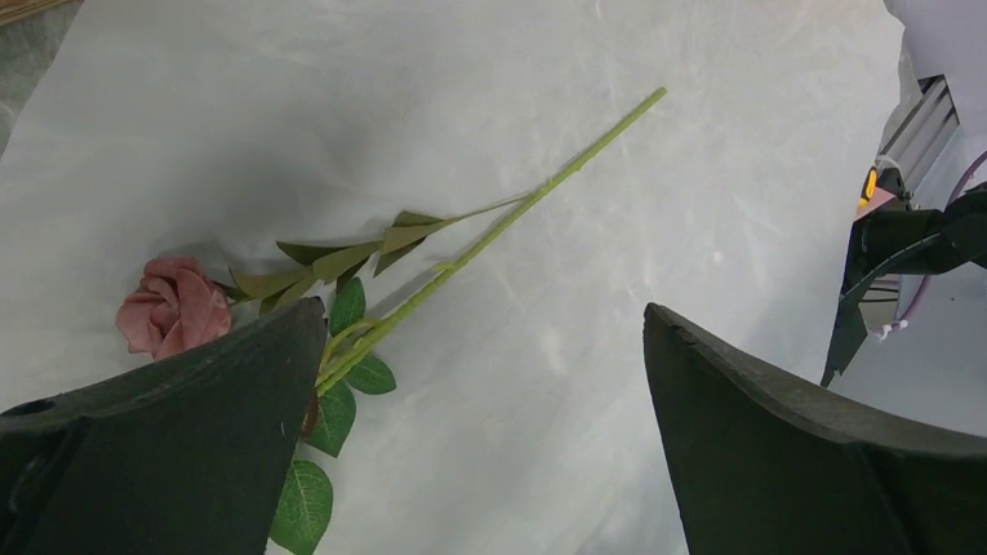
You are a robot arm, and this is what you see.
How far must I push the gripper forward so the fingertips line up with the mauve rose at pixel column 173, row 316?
0.036 metres.
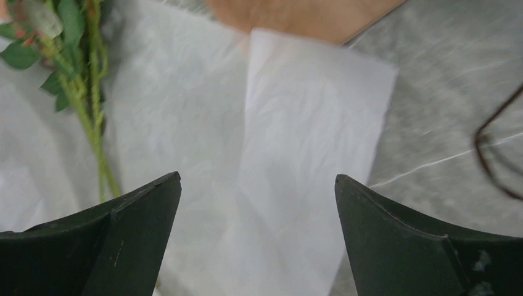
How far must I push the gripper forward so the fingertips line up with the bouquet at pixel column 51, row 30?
0.208 metres.
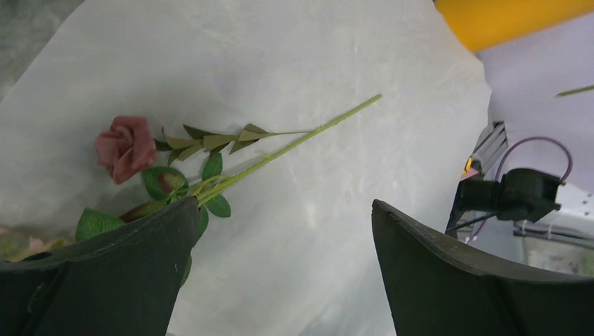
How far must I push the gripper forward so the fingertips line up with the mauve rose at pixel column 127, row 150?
0.066 metres.
